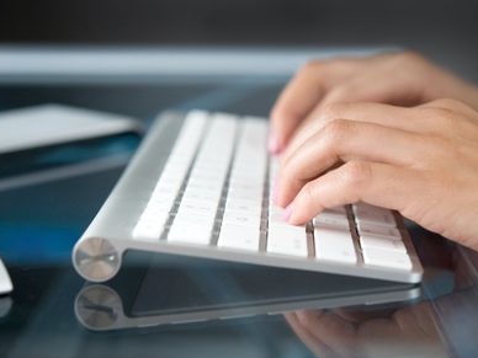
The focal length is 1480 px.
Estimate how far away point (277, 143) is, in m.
0.72
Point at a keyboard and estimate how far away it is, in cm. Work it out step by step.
Pixel: (230, 209)
Endpoints: (115, 187), (413, 246)
Size in the image = sqrt((413 - 115)**2 + (246 - 187)**2) = 304 px
True size ~ 11.6 cm
Distance from the camera = focal length * true size / size in the image = 1480 * 11.6 / 304 = 56.5 cm
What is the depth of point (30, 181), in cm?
70.2
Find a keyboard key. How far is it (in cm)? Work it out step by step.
Pixel: (387, 258)
Endpoints: (362, 254), (410, 263)
Size in the image = sqrt((410 - 362)**2 + (263 - 254)**2) = 49 px
True size ~ 1.8 cm
Distance from the camera = focal length * true size / size in the image = 1480 * 1.8 / 49 = 54.4 cm
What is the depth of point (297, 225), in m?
0.57
